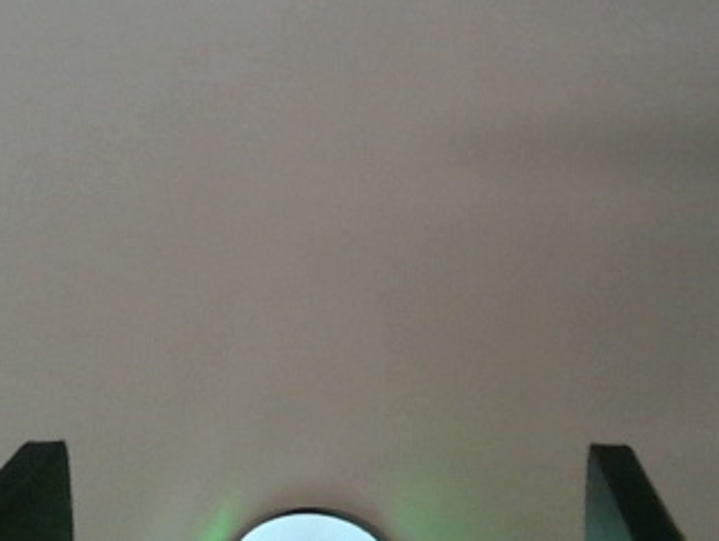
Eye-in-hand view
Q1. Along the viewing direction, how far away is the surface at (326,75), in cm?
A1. That's 58.7cm.

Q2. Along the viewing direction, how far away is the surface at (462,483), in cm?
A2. Depth: 72.1cm.

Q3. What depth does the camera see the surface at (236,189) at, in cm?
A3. Around 62.7cm.

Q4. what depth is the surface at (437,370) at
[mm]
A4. 678mm or so.

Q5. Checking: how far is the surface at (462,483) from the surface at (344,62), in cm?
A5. 35.1cm

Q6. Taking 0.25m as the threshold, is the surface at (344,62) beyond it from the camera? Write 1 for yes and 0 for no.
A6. 1

